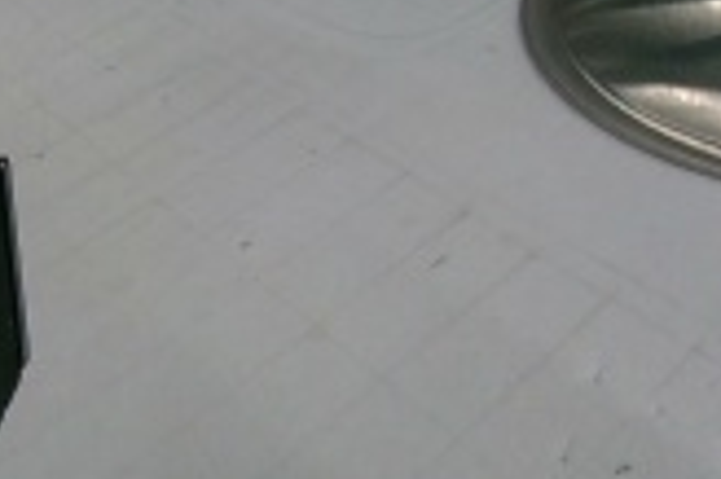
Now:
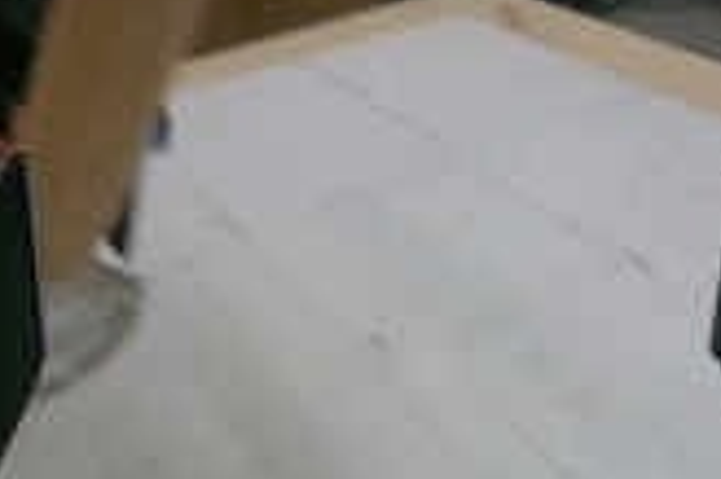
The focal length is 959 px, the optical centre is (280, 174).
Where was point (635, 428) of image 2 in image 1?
out of view
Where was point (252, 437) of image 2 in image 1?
out of view
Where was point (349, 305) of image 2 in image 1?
out of view
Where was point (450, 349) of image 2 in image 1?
out of view
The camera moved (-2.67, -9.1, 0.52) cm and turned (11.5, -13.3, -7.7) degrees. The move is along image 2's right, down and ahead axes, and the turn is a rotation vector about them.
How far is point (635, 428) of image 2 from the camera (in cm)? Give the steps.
In image 1: out of view, so can't triangulate
Depth by eye ≈ 32.0 cm
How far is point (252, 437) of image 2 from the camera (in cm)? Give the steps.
In image 1: out of view, so can't triangulate
Depth by eye ≈ 34.0 cm
